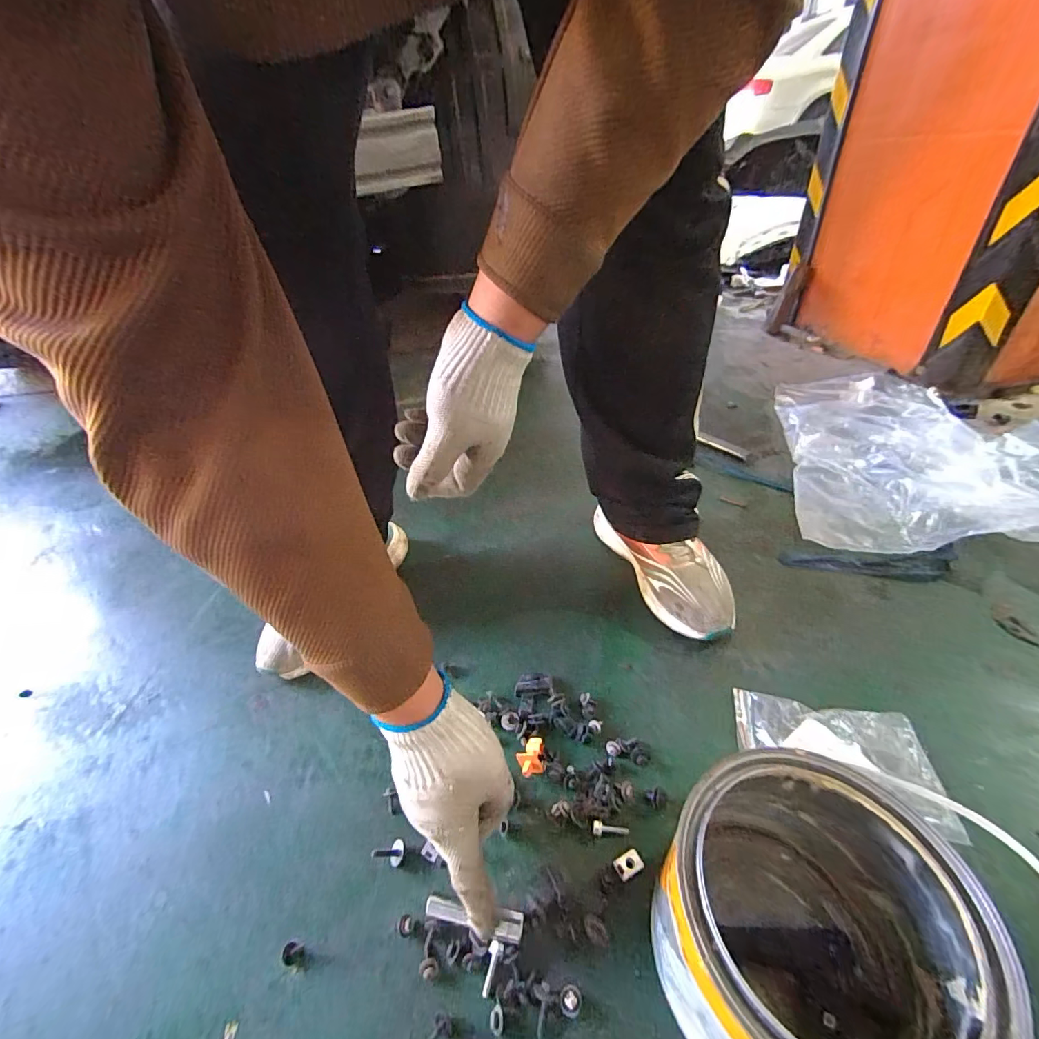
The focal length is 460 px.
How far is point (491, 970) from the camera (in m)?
0.343
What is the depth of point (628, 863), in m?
0.390
